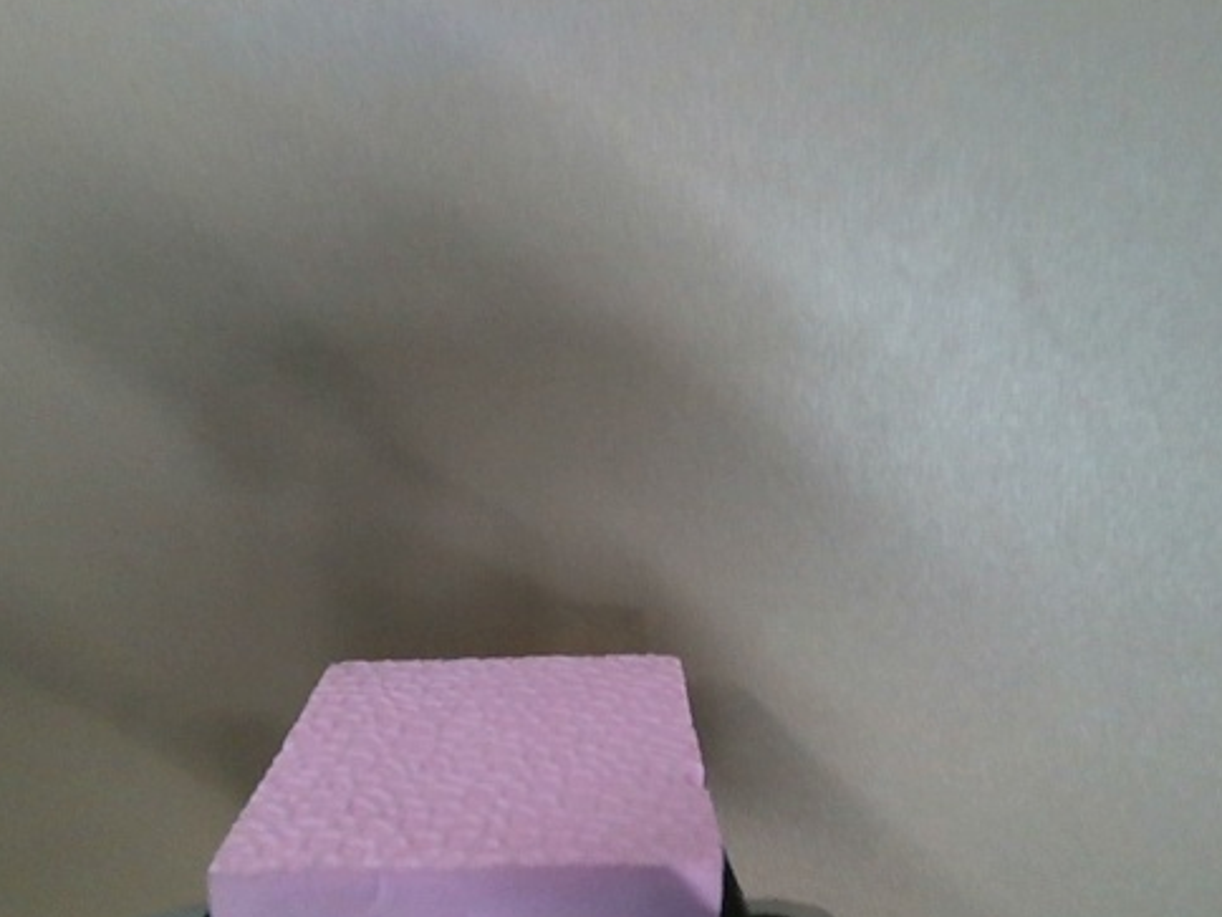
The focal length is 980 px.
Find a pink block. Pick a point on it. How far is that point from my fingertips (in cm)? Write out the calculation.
Where the fingertips would meet: at (497, 845), depth ≈ 16.4 cm
Pink block: at (468, 875), depth ≈ 10.8 cm
Forward = object depth - fingertip depth = 10.8 - 16.4 = -5.6 cm
Right of the fingertips ≈ 0.0 cm
Down from the fingertips ≈ -1.7 cm
Distance = √(forward² + right² + down²) = √((-5.6)² + 0.0² + (-1.7)²) = 5.9 cm
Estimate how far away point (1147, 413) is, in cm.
16.7
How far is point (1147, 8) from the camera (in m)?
0.156
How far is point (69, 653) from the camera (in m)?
0.203
